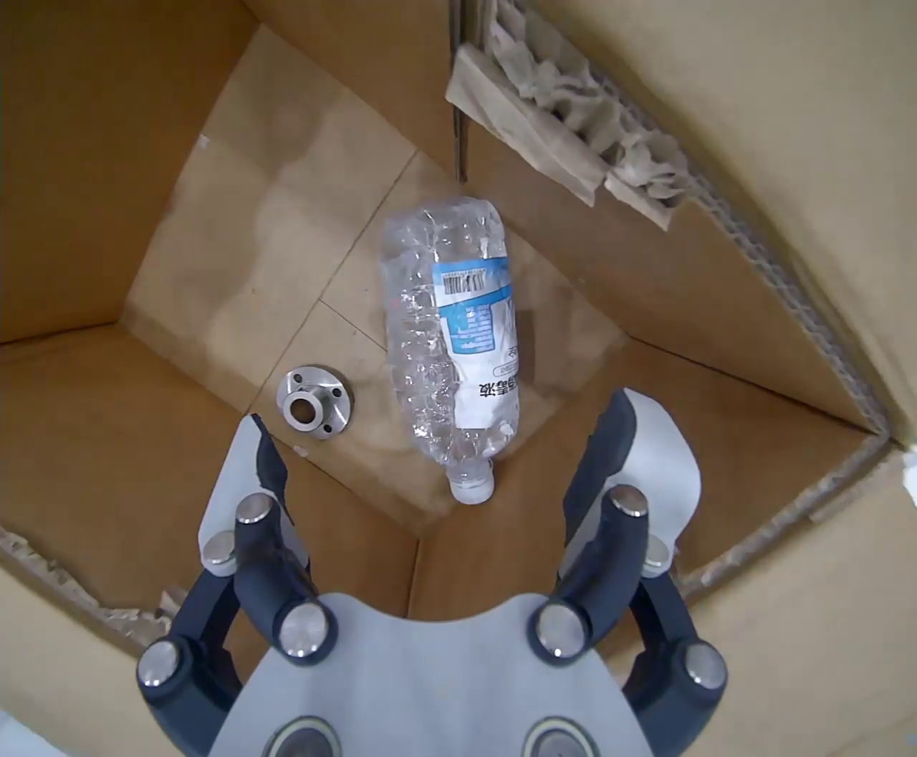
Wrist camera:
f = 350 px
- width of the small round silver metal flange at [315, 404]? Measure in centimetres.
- Best guess: 5.7 cm.
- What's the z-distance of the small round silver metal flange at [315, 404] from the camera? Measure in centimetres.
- Its depth is about 24.4 cm.
